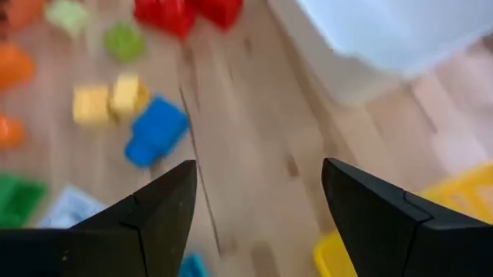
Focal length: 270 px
If this photo were printed on clear film and viewed from the front, would the small blue block at <141, 153> be on the right or left of the orange block at <7, 68>? -> right
Cropping away the half of the image without the part of the yellow tray at <468, 194>, which half would be kept, right or left? -> right
In a 1x2 grid whose cells are indexed by increasing x, which cell contains the yellow tray at <468, 194>, column 0 or column 1? -> column 1
If the image is rotated 180 degrees, which side of the orange block at <7, 68> does the small blue block at <141, 153> end up on: right or left? -> left
